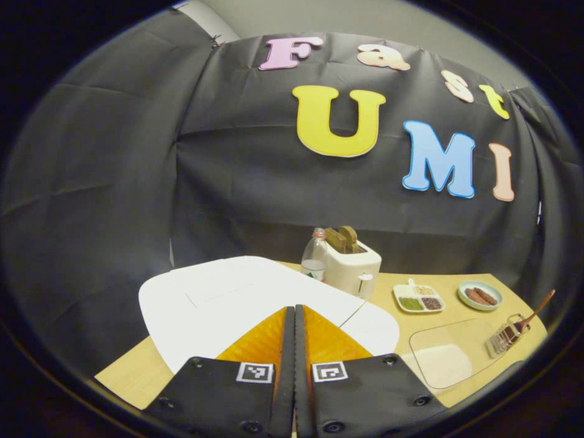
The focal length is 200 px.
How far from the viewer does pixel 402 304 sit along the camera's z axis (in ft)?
1.499

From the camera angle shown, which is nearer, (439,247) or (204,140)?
(439,247)

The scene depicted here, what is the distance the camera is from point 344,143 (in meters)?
0.650

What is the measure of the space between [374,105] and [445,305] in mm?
828

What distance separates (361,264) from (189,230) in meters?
0.739

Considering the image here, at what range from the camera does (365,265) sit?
44.1cm

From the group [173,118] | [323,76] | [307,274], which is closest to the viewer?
[307,274]

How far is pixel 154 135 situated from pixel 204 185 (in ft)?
1.170

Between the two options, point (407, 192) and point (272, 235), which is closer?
point (407, 192)

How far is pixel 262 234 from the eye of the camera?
0.767 metres

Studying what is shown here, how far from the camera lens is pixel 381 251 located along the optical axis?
68.5 centimetres

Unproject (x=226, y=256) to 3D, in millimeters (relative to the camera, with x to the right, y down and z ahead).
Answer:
(-284, 186, 815)

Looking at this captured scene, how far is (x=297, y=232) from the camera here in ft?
2.436

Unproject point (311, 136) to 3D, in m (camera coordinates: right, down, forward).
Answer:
(0.071, -0.342, 0.664)

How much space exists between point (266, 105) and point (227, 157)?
29.3 cm

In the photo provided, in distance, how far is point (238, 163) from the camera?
2.405 ft

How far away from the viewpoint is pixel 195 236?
81.7 centimetres

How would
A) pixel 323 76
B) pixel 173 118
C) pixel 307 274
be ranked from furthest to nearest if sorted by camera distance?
pixel 173 118 > pixel 323 76 > pixel 307 274

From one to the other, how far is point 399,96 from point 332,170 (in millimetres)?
478

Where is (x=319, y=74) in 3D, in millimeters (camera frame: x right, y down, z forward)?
(113, -693, 614)

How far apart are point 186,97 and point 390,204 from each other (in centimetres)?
110.3

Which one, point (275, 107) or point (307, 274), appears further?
point (275, 107)

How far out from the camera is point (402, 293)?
20.14 inches
